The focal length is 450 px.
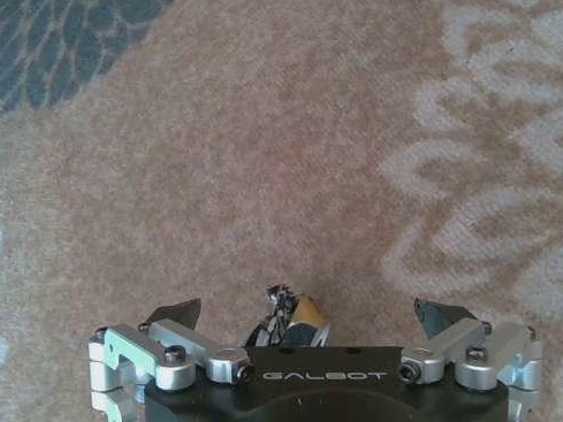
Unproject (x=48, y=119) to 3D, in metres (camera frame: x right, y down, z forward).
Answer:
(-0.212, -0.084, 0.410)

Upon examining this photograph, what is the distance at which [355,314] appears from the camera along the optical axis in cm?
25.2

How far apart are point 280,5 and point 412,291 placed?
22.9 cm

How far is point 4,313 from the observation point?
1.209 feet

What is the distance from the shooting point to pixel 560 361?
0.681 ft

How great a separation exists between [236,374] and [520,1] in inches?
10.40

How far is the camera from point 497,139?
24.4 centimetres

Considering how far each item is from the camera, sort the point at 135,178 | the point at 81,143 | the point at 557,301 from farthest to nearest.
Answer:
the point at 81,143 → the point at 135,178 → the point at 557,301

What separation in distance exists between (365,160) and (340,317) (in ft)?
0.31

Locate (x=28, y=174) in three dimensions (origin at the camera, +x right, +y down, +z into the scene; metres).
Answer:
(-0.226, -0.033, 0.402)

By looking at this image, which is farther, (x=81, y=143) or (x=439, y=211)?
(x=81, y=143)

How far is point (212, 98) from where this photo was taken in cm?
33.6

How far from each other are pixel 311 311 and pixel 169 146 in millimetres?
181

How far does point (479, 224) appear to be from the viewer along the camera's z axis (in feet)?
0.78

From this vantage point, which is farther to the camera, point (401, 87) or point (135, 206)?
point (135, 206)

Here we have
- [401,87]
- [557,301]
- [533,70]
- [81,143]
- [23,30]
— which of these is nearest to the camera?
[557,301]

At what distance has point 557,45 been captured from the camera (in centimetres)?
24.4

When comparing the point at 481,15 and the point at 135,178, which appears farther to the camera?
the point at 135,178

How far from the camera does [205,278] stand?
0.30m

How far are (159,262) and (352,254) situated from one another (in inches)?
5.47

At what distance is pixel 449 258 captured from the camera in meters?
0.24

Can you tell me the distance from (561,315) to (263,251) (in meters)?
0.17

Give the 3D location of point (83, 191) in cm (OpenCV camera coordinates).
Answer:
(-16.1, -1.6, 36.7)
